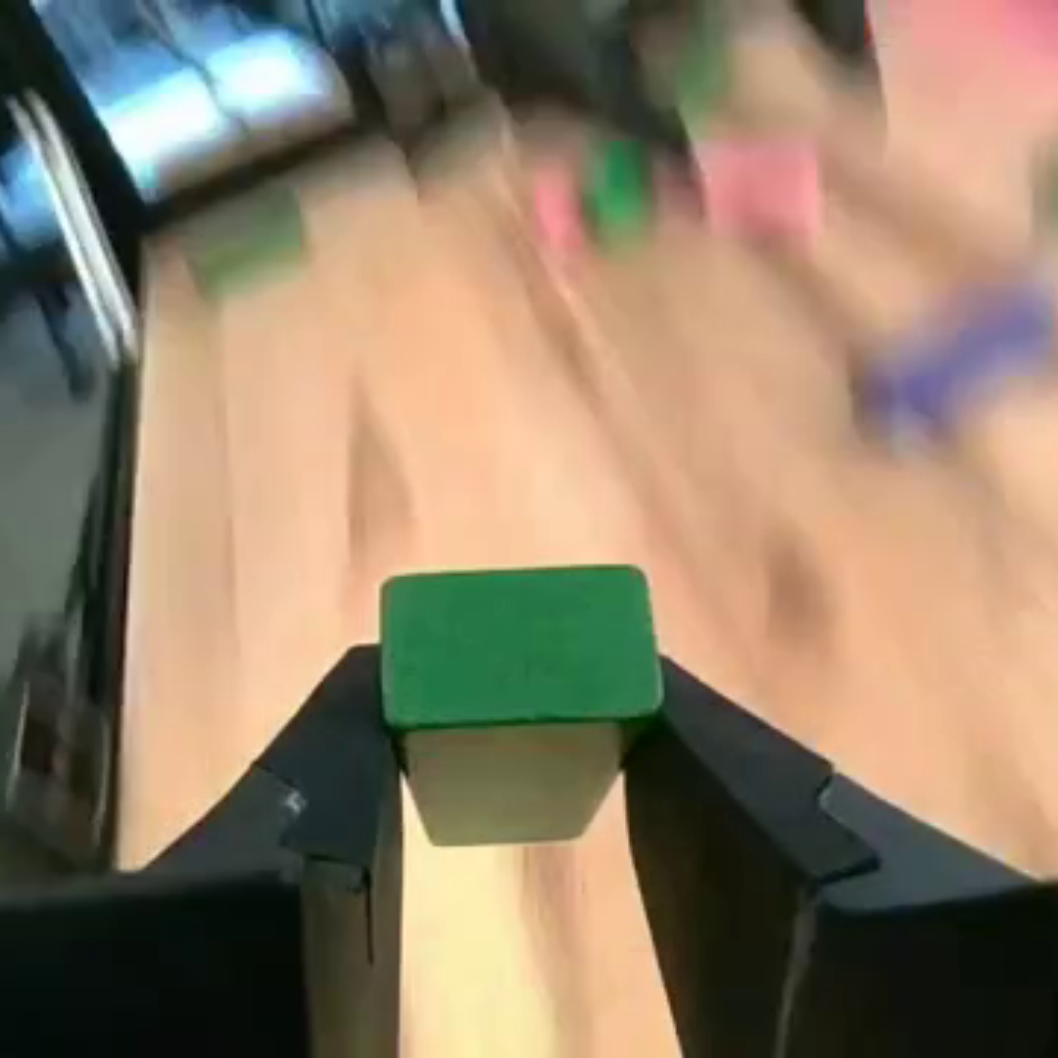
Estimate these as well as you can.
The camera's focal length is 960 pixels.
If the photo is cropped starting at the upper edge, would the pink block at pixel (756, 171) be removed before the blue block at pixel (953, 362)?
yes
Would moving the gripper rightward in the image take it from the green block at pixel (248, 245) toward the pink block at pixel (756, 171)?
yes
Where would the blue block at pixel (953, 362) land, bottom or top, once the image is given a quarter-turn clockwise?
bottom
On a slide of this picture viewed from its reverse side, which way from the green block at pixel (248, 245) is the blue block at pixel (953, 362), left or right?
left
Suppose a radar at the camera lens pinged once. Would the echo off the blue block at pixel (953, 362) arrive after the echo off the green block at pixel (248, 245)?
no
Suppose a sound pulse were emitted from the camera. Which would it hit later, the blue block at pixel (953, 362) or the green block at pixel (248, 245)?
the green block
